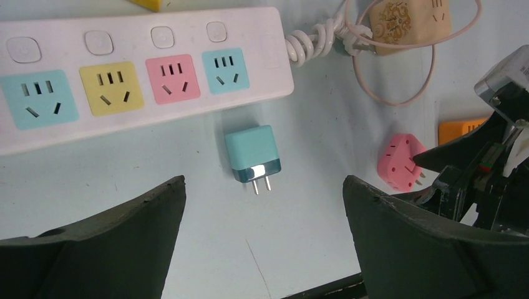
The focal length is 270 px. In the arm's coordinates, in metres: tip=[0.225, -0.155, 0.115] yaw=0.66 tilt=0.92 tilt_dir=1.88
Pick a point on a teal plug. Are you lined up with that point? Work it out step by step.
Teal plug: pixel (250, 143)
Going straight down, the gripper lands at: (217, 167)
Error right in the picture ~ 0.023 m
Error up in the picture ~ 0.021 m
Picture right, in the arm's axes = (cos(yaw), sin(yaw)) = (cos(0.66), sin(0.66)) = (0.790, 0.613)
Picture up, in the arm's axes = (-sin(yaw), cos(yaw)) = (-0.613, 0.790)
Move = error right * picture right + error up * picture up = 0.023 * (0.790, 0.613) + 0.021 * (-0.613, 0.790) = (0.005, 0.031) m
Goal = tip + move = (0.225, -0.155) + (0.005, 0.031) = (0.230, -0.124) m
Length of the move = sqrt(0.005**2 + 0.031**2) = 0.031 m
Lined up (within 0.02 m)? 0.031 >= 0.02, so no
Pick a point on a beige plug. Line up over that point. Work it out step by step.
Beige plug: pixel (410, 22)
Going straight down, the gripper lands at: (217, 167)
Error right in the picture ~ 0.185 m
Error up in the picture ~ 0.142 m
Picture right, in the arm's axes = (cos(yaw), sin(yaw)) = (cos(0.66), sin(0.66)) = (0.790, 0.613)
Picture up, in the arm's axes = (-sin(yaw), cos(yaw)) = (-0.613, 0.790)
Move = error right * picture right + error up * picture up = 0.185 * (0.790, 0.613) + 0.142 * (-0.613, 0.790) = (0.059, 0.226) m
Goal = tip + move = (0.225, -0.155) + (0.059, 0.226) = (0.284, 0.071) m
Length of the move = sqrt(0.059**2 + 0.226**2) = 0.234 m
Lined up already (within 0.02 m)? 0.234 >= 0.02, so no
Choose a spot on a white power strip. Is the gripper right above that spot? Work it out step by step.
White power strip: pixel (103, 75)
Going straight down, the gripper lands at: (217, 167)
Error right in the picture ~ -0.086 m
Error up in the picture ~ 0.070 m
Picture right, in the arm's axes = (cos(yaw), sin(yaw)) = (cos(0.66), sin(0.66)) = (0.790, 0.613)
Picture up, in the arm's axes = (-sin(yaw), cos(yaw)) = (-0.613, 0.790)
Move = error right * picture right + error up * picture up = -0.086 * (0.790, 0.613) + 0.070 * (-0.613, 0.790) = (-0.111, 0.003) m
Goal = tip + move = (0.225, -0.155) + (-0.111, 0.003) = (0.114, -0.152) m
Length of the move = sqrt((-0.111)**2 + 0.003**2) = 0.111 m
Lined up (within 0.02 m)? 0.111 >= 0.02, so no
